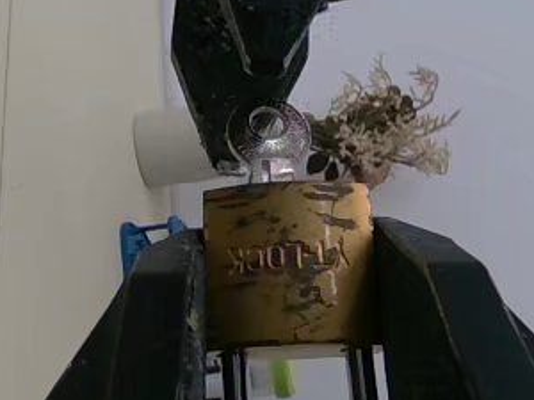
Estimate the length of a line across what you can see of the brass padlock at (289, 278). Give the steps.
True span ≈ 2.2 cm
Opposite edges: (287, 182), (291, 345)
Span in the image = √((291 - 287)² + (345 - 182)²) = 163 px
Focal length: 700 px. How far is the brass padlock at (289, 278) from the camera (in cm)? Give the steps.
Depth = focal length · true span / span in the image = 700 · 2.2 / 163 = 9.4 cm
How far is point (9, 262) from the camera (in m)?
0.355
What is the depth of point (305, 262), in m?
0.093
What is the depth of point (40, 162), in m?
0.410
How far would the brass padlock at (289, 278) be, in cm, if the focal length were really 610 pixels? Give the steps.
Depth = focal length · true span / span in the image = 610 · 2.2 / 163 = 8.2 cm
